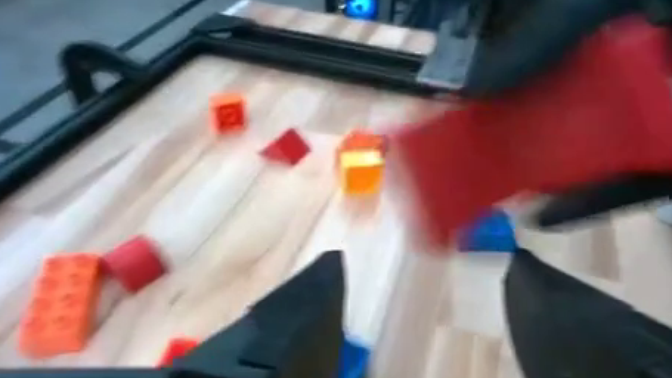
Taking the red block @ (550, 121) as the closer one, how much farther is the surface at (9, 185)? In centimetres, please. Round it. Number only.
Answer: 31
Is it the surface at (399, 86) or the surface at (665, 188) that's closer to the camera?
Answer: surface at (665, 188)
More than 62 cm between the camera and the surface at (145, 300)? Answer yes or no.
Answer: No
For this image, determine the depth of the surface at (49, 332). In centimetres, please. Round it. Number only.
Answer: 30
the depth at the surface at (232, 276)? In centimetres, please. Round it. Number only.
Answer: 35
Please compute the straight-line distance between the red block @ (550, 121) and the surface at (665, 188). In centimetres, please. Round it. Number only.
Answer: 3
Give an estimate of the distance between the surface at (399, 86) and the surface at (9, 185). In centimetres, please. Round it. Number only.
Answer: 39
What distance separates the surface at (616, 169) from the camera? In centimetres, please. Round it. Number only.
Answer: 10
